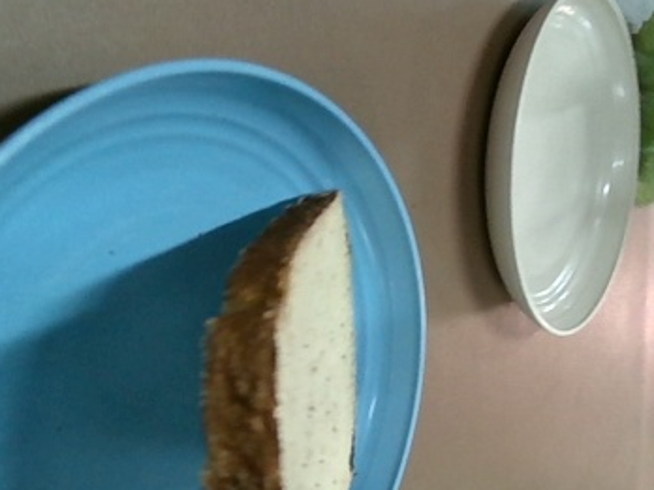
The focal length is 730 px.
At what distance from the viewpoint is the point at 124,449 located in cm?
20.8

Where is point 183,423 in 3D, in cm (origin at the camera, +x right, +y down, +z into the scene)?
(-4.3, 5.4, 22.3)

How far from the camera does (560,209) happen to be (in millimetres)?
444

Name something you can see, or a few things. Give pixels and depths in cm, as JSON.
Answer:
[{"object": "blue plate", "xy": [27, 367], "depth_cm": 18.3}, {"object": "bread slice", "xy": [280, 406], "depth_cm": 13.1}]

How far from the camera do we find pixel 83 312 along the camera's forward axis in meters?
0.194

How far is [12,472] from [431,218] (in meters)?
0.209

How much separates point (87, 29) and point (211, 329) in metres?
0.102

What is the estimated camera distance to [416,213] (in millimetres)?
324

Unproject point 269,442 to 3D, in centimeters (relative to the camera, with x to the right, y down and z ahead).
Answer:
(-1.0, 3.5, 12.9)

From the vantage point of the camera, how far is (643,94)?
525 mm

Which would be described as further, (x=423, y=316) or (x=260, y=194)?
(x=423, y=316)

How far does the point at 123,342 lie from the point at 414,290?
0.121 metres

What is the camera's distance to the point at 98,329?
0.198 m

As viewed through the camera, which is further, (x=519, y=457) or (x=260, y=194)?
(x=519, y=457)

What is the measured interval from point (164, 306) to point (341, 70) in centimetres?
11.4

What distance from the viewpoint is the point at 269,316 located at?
0.131 meters

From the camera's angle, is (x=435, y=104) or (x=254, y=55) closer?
(x=254, y=55)

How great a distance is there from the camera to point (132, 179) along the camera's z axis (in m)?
0.201
